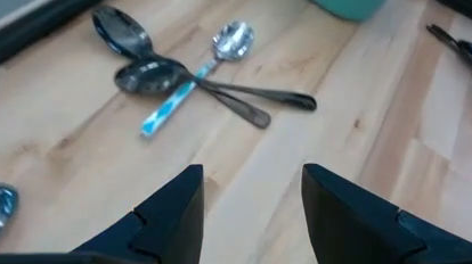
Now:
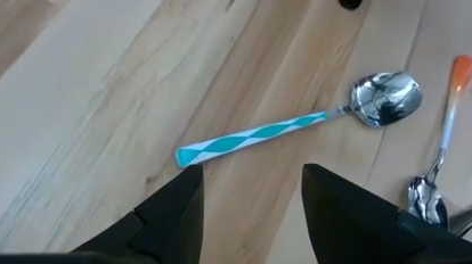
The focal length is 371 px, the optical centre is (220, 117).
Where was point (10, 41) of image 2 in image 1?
hidden
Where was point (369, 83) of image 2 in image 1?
hidden
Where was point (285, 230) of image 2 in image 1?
out of view
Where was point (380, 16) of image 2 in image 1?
[453, 191]
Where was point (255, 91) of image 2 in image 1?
hidden
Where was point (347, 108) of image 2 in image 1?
out of view
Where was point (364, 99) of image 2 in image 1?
hidden
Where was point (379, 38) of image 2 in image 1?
[454, 210]
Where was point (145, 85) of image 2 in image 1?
[284, 248]
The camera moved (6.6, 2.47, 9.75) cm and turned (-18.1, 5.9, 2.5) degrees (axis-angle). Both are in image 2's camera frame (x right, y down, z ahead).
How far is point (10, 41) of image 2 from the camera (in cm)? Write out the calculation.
Match in image 1: hidden, so can't triangulate
Depth ≈ 20.3 cm
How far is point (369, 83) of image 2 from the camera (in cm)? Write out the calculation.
Match in image 1: hidden, so can't triangulate
Depth ≈ 25.8 cm
